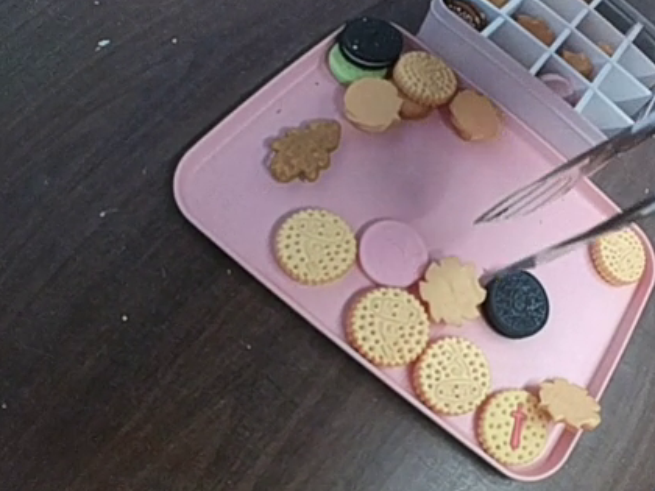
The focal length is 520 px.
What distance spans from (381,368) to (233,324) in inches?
3.54

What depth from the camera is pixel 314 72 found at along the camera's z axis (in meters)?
0.370

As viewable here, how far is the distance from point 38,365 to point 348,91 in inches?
10.36

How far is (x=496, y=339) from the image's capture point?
0.318m

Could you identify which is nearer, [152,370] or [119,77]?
[152,370]

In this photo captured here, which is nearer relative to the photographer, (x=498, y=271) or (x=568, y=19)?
(x=498, y=271)

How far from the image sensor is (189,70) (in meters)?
0.359

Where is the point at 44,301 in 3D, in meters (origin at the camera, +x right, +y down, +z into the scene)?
(-0.173, 0.030, 0.289)

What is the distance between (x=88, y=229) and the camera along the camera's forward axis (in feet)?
1.011

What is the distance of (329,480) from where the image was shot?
276 mm

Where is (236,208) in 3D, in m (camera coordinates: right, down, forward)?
(-0.057, -0.023, 0.323)

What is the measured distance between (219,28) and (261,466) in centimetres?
30.8

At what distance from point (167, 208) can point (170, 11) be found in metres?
0.170

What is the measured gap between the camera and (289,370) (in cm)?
29.6

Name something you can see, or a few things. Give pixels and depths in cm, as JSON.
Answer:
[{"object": "pink tray", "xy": [443, 181], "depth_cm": 35.2}, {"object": "cookies", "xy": [315, 245], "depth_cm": 31.3}, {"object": "grey divided box", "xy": [552, 10], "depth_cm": 41.2}]

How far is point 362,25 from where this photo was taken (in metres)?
0.368

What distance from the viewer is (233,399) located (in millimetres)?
286

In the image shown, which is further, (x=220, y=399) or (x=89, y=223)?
(x=89, y=223)
